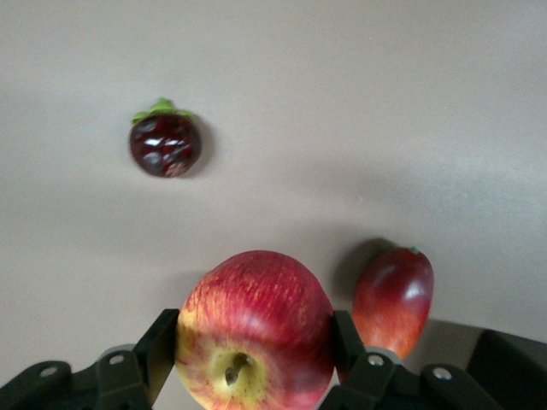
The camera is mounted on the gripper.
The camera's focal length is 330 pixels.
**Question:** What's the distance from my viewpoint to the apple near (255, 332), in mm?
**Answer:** 120 mm

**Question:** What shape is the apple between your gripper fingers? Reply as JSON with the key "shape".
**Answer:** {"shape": "round"}

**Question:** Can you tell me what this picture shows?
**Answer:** An apple sits between the black fingers of a gripper, with a reddish oval fruit beside it and a small dark fruit with a leafy top farther away on a pale grey surface.

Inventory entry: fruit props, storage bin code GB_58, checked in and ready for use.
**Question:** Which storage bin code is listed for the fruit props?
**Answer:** The fruit props are listed under storage bin code GB_58.

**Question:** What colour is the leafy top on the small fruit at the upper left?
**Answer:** Bright green

